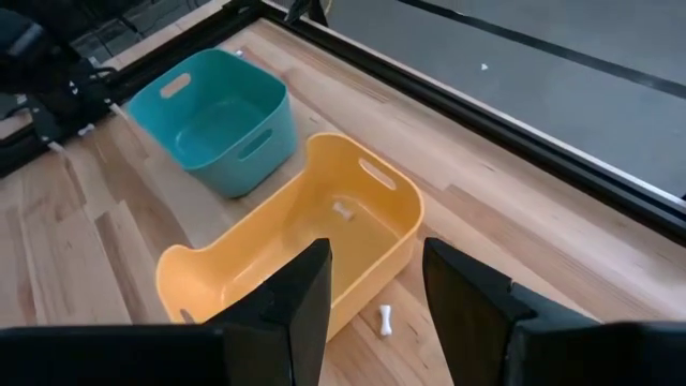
Should the robot shift its gripper right or left to close the space between the gripper and the orange bin seen at (348, 203)?
A) right B) left
B)
Going from the orange bin seen at (348, 203) to the black frame rail seen at (658, 212), what are the camera-frame left/right, up/down and forward/back distances?
A) 26.0cm to the right, 0.6cm down, 8.2cm back B) 26.0cm to the left, 0.6cm down, 8.2cm back
A)
